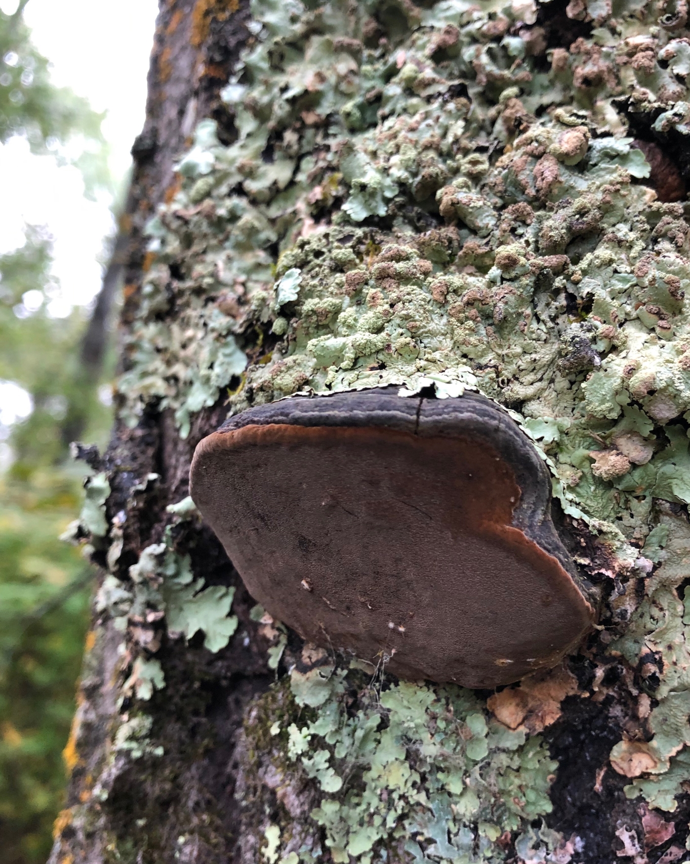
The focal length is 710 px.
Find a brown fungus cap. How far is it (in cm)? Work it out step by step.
Position in the image: (395, 531)
Opposite edges: (201, 441), (589, 621)
Apparent span = sqrt((589 - 201)^2 + (621 - 441)^2) = 428 px
True span: about 10.8 cm
Distance = focal length * true span / apparent span = 710 * 10.8 / 428 = 17.9 cm
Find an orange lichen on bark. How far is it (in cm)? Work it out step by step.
Position in the image: (533, 700)
Opposite edges: (496, 719), (577, 680)
Apparent span = sqrt((577 - 496)^2 + (719 - 680)^2) = 90 px
True span: about 2.5 cm
Distance = focal length * true span / apparent span = 710 * 2.5 / 90 = 19.7 cm
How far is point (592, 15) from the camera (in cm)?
24.2
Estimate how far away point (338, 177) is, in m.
0.253
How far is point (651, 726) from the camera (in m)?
0.192
